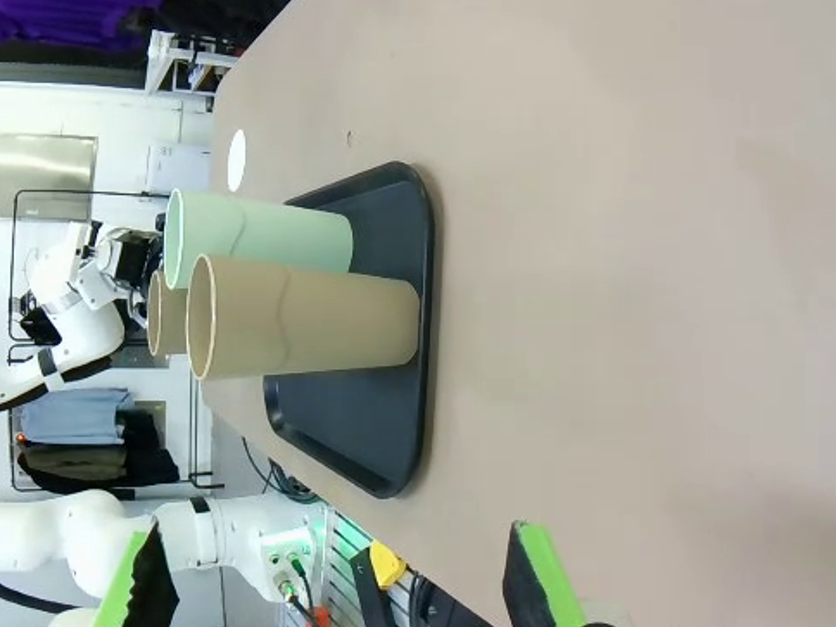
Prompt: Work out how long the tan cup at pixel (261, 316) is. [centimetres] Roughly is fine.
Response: 17 cm.

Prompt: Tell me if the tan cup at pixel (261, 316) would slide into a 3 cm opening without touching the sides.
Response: Nope.

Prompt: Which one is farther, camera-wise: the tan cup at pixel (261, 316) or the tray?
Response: The tray.

